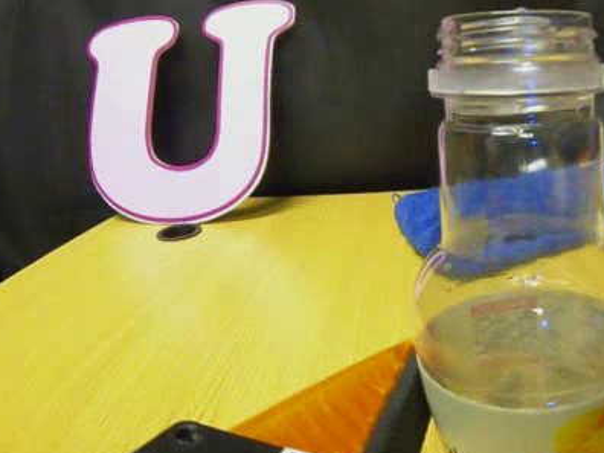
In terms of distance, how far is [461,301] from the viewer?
0.108 meters

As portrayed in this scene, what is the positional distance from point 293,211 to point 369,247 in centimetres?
16.3

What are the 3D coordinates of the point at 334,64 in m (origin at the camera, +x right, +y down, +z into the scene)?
(0.031, -0.215, 0.559)

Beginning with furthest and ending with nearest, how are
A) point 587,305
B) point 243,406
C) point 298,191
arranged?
point 298,191 > point 243,406 > point 587,305

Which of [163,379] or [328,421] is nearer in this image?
[328,421]

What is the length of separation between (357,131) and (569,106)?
51.3 cm

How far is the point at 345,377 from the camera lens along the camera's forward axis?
0.137 meters

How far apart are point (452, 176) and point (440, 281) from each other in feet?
0.097

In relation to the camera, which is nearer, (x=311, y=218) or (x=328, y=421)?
(x=328, y=421)

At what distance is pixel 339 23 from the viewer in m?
0.537

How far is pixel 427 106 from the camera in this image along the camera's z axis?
0.554m

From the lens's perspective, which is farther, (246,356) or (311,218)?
(311,218)

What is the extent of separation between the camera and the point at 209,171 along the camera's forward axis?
59.2 centimetres

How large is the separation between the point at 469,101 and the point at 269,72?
511 millimetres

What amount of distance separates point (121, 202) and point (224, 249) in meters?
0.201

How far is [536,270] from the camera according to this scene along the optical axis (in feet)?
0.320

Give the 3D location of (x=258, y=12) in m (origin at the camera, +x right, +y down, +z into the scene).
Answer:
(-0.073, -0.282, 0.554)

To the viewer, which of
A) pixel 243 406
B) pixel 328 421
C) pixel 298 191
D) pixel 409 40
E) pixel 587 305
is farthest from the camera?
pixel 298 191

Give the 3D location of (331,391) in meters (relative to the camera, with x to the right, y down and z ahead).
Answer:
(0.004, 0.051, 0.131)

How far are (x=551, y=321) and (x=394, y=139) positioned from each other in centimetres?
51.0

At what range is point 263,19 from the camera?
554 millimetres

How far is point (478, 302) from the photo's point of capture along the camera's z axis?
105 mm

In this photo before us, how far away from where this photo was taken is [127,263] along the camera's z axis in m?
0.510
